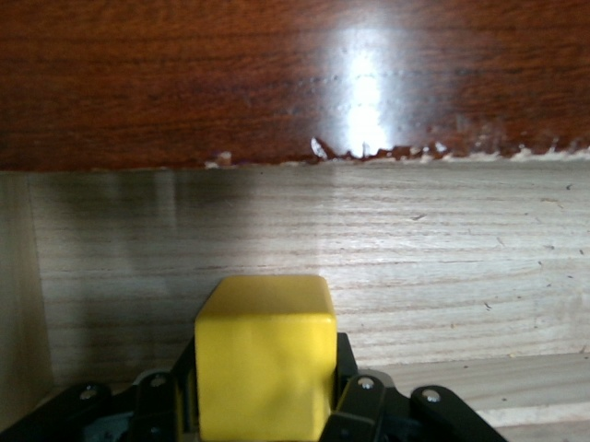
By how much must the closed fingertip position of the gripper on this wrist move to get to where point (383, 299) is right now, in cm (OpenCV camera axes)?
(5.4, -2.1, 1.7)

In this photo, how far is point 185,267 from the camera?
0.553 feet

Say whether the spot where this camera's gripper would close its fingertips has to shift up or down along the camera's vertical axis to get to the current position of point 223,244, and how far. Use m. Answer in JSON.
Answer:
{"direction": "up", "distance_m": 0.049}

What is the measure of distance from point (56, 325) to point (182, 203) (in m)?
0.083

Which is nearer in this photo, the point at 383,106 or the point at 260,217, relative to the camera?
the point at 383,106

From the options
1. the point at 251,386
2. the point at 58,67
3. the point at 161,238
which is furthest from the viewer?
the point at 161,238

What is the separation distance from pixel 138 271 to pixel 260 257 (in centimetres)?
5.7

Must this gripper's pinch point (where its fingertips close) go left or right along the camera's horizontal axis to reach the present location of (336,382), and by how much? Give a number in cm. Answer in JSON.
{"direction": "right", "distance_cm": 2.5}

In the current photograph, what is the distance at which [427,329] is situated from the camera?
0.185 meters

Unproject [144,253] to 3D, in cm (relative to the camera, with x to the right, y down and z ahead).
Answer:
(-7.1, 1.5, 16.6)

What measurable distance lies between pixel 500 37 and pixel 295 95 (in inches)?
1.98

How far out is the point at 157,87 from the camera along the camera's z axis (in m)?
0.077

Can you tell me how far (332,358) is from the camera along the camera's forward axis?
0.127 metres

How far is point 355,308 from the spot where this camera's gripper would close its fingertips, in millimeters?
46

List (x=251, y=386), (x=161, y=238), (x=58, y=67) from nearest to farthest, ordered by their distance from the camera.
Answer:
(x=58, y=67) → (x=251, y=386) → (x=161, y=238)

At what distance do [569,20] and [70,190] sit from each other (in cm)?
18.6

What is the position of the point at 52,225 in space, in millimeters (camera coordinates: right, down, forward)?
(-111, 1, 160)

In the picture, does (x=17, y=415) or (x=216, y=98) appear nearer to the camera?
(x=216, y=98)

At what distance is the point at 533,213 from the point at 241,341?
16.0cm

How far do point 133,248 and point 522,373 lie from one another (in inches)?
7.91

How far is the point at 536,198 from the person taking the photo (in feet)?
0.597

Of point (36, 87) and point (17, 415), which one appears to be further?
point (17, 415)

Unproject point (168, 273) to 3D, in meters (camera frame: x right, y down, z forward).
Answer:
(-0.061, 0.024, 0.168)

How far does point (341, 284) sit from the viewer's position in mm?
177

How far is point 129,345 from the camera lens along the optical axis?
170 mm

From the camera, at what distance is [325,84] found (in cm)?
8.0

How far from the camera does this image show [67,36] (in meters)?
0.074
